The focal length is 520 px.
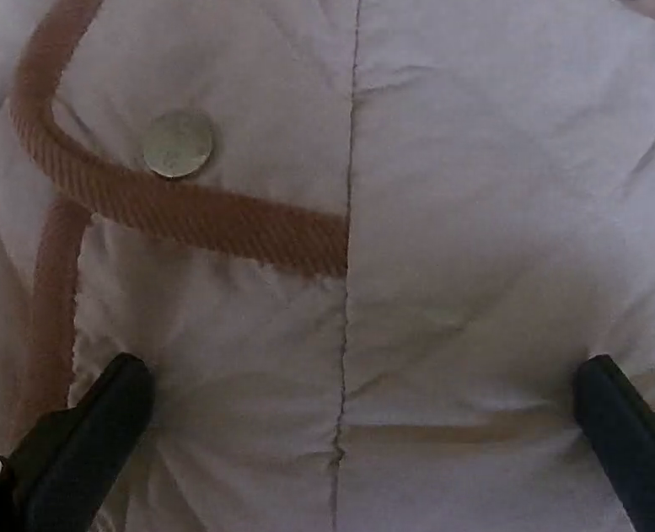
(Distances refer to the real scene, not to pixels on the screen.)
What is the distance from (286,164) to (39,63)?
61 mm

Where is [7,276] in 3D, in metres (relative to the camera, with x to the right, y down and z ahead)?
(-0.077, 0.004, 0.107)

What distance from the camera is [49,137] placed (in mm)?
90

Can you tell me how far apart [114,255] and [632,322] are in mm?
111

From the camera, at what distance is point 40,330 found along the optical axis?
0.322 ft

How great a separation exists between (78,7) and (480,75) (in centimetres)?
9.5

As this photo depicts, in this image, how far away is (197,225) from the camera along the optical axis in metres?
0.093

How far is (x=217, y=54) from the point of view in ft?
0.327

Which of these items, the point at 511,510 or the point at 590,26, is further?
the point at 590,26

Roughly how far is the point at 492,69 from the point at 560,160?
0.026m

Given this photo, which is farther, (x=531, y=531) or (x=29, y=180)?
(x=29, y=180)

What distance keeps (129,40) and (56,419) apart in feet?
0.253

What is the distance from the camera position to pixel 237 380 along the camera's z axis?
0.096 meters

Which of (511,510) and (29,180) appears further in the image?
(29,180)

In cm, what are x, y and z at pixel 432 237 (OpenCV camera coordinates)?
(2.0, -0.5, 9.7)

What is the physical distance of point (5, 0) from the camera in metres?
0.127

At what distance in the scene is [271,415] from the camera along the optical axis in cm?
9.5

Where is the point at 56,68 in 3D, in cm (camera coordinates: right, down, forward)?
(-5.9, -4.1, 9.5)

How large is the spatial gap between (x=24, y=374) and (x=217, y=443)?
0.149ft

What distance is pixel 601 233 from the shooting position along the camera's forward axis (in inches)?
3.94

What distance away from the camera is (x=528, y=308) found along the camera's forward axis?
99 mm
